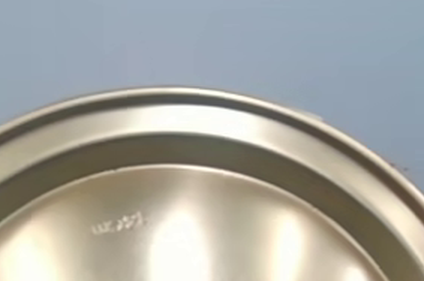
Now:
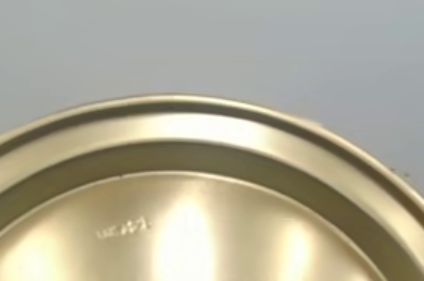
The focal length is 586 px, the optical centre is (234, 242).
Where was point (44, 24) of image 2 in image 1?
out of view
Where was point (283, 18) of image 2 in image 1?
out of view
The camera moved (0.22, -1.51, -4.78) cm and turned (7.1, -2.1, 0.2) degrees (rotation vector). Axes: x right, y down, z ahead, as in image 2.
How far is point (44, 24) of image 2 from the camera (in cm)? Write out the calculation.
Match in image 1: out of view, so can't triangulate
Estimated depth ≈ 34.3 cm
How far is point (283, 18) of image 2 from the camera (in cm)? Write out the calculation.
Match in image 1: out of view, so can't triangulate
Estimated depth ≈ 35.8 cm
